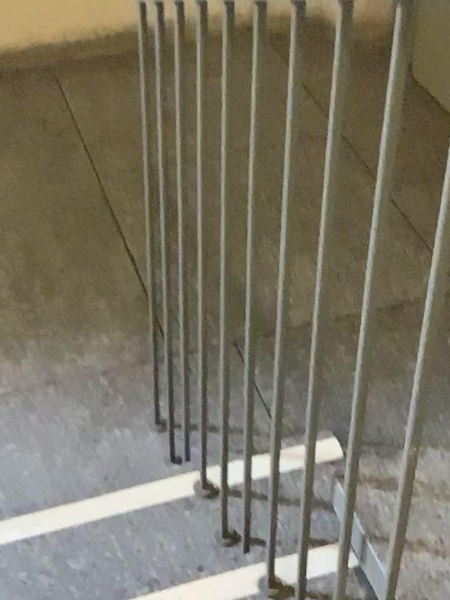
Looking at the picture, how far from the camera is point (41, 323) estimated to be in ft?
8.82

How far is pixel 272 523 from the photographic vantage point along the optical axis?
2038 mm

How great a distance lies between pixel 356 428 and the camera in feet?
4.58

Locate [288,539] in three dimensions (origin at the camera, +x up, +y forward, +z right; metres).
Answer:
(-0.40, 1.96, 0.11)

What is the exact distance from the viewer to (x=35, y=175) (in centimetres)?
316

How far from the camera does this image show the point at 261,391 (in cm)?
228

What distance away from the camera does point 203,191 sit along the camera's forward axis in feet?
5.68

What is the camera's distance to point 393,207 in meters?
3.03

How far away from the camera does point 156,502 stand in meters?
2.13

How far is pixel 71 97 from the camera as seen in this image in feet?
11.4
